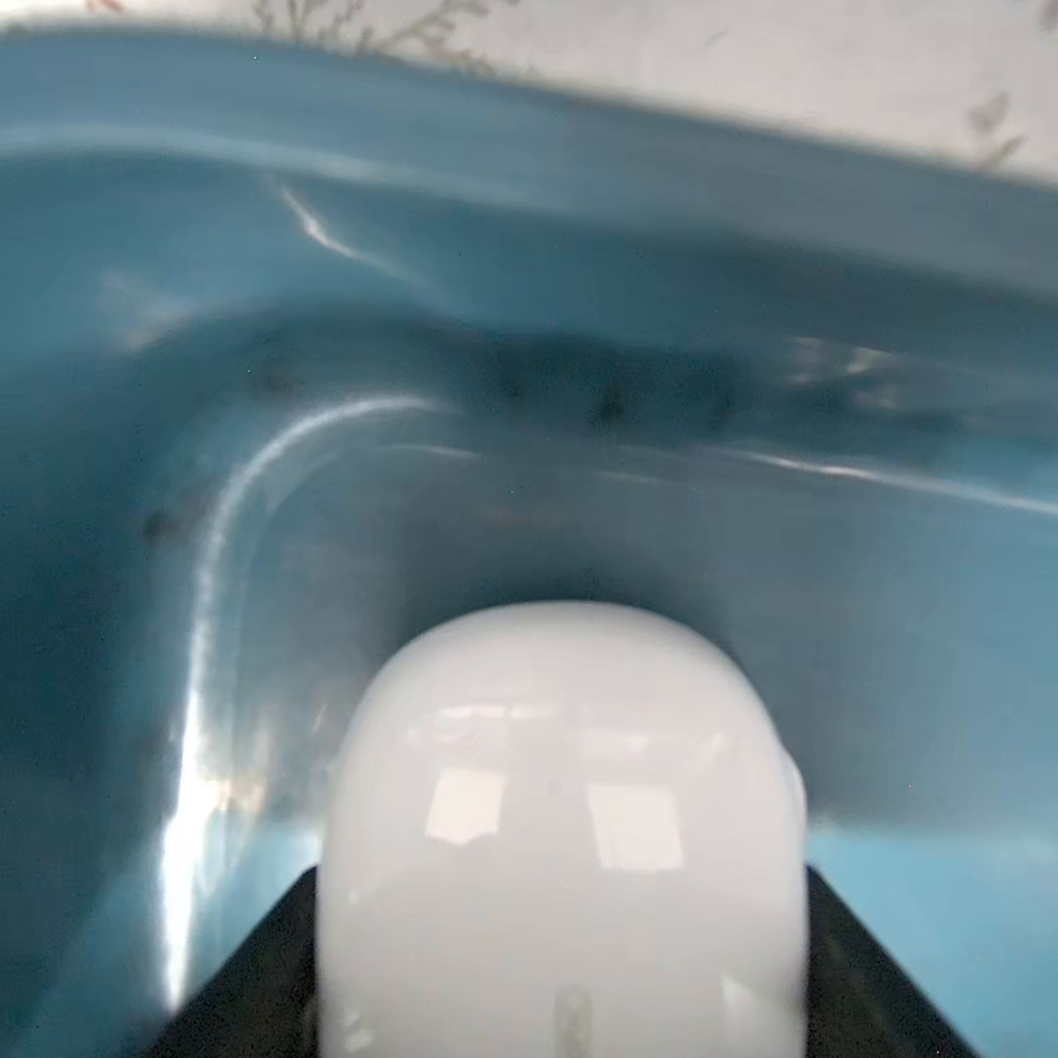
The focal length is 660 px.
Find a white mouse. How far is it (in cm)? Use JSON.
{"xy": [565, 897], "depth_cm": 7.2}
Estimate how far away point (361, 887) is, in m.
0.073
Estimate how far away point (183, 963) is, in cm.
10.9
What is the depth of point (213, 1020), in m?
0.069
